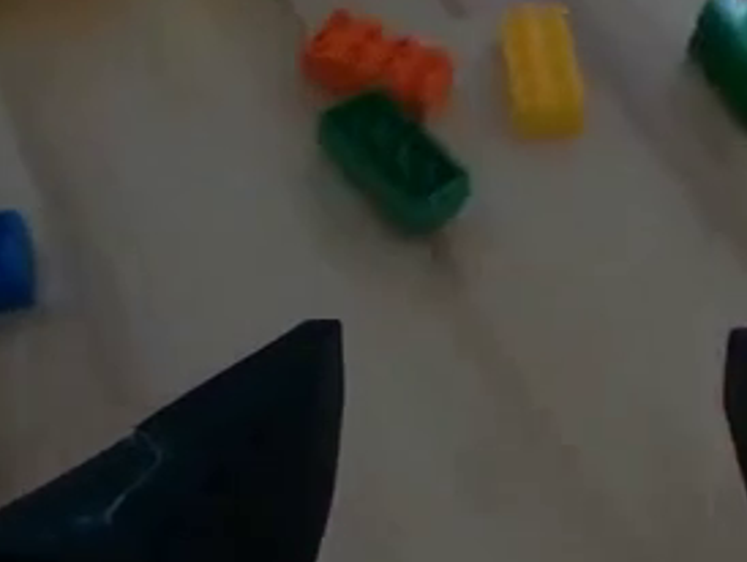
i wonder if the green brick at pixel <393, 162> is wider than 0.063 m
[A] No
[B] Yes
A
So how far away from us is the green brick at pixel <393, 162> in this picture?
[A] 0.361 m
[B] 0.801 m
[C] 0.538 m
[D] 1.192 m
A
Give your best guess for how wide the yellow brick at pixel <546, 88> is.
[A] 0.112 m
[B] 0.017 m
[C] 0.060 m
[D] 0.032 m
D
